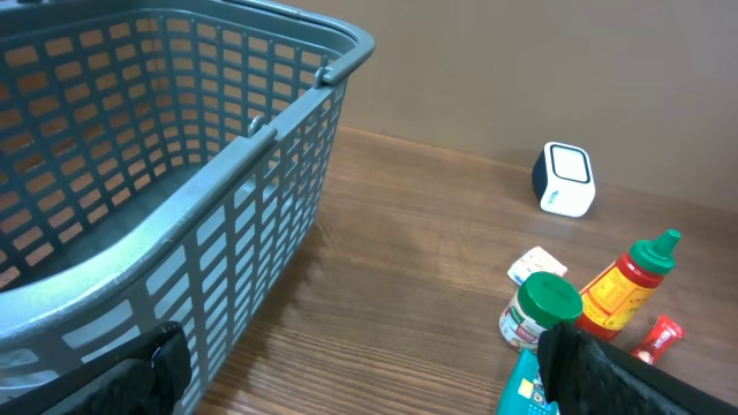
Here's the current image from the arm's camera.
Compared with point (482, 102), is the green pouch @ (524, 391) closer to the camera? Write 1 for yes and 0 for no.
1

the camera and point (562, 122) less than 300 mm apart? Write 1 for yes and 0 for no.
0

Point (667, 205) is how far from the green pouch @ (524, 391)? Use millimeters. Number only.
646

If I'm looking through this camera, how far away is point (180, 379)? Use millimeters. Number only.
92

Could you work out the distance between point (562, 122) and point (588, 40)? Use millimeters. Number only.
156

Are the camera and point (688, 389) separated by more than 100 mm? Write 1 for yes and 0 for no.
0

Which has the larger distance to the camera, point (588, 40) or point (667, 205)?
point (667, 205)

